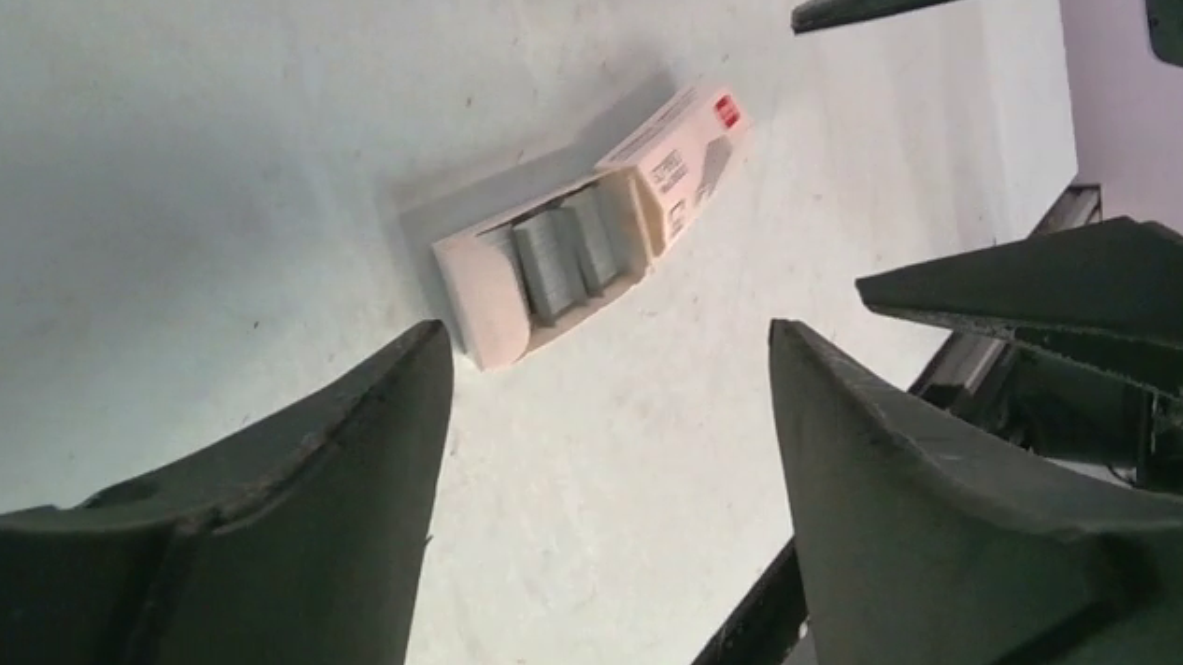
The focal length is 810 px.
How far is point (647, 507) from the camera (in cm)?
24.0
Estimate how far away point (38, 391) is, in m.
0.127
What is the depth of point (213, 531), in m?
0.062
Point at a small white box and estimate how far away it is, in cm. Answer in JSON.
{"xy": [655, 178], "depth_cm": 21.3}
